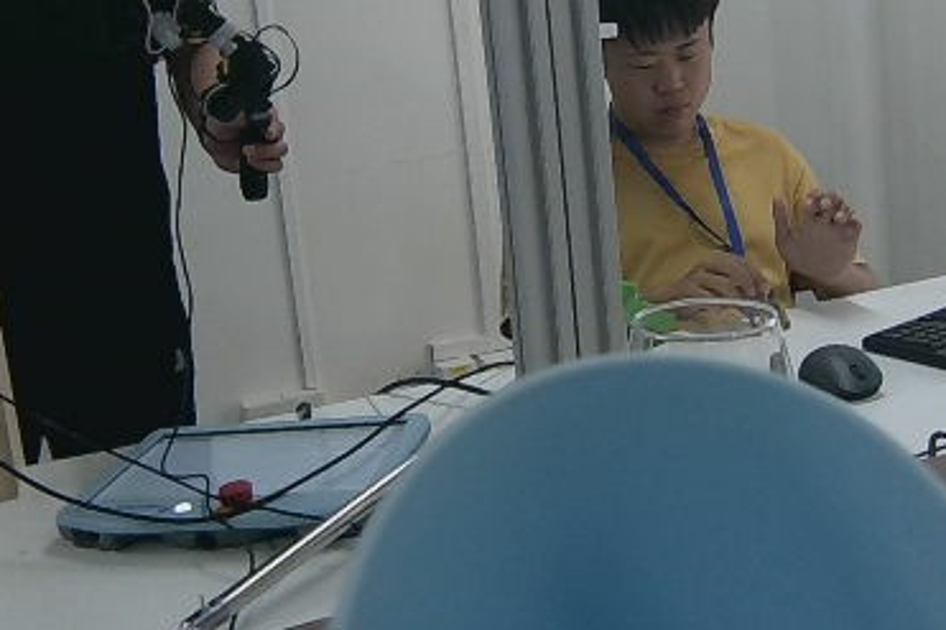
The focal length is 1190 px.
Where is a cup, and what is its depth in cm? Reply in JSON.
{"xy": [722, 330], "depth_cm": 48.7}
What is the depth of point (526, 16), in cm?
63.8
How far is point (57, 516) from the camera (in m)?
1.049
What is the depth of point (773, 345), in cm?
49.0
